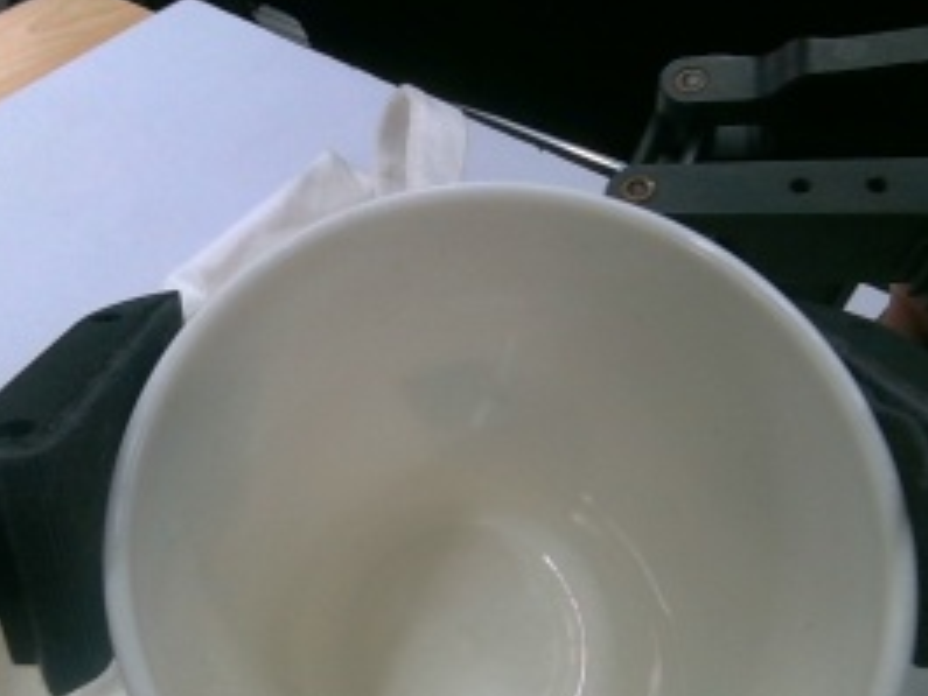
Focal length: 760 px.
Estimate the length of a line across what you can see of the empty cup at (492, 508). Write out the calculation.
Physical span ≈ 7.9 cm
Edges: (110, 508), (901, 508)
Span in the image = 901 - 110 = 791 px
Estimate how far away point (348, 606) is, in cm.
11.6
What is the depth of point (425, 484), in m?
0.118
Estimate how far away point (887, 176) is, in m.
0.110
